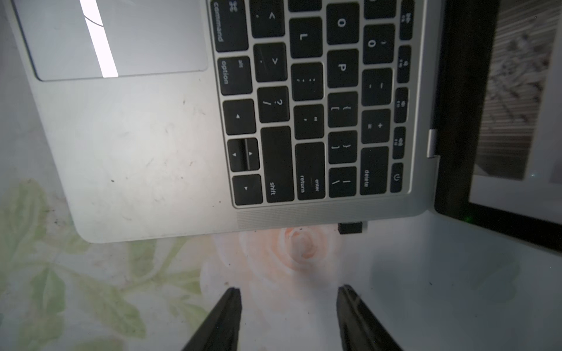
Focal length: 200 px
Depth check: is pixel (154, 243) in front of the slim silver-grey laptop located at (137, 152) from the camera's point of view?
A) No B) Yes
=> A
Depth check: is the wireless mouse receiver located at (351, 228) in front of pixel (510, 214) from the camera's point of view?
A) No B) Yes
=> A
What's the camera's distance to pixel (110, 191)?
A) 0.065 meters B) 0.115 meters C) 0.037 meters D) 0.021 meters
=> B
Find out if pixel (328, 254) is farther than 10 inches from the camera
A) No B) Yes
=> A
